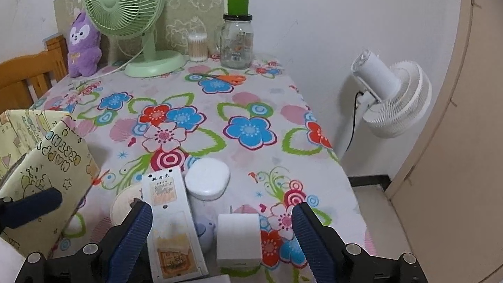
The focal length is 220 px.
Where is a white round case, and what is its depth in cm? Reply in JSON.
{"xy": [207, 180], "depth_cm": 23.3}
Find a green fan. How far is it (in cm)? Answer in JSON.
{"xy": [125, 3], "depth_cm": 33.7}
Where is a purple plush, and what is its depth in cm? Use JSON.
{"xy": [83, 44], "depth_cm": 48.7}
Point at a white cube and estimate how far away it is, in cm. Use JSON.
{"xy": [239, 239], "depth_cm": 17.3}
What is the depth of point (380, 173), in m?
1.038
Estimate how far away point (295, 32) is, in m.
0.576
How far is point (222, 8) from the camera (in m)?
0.536
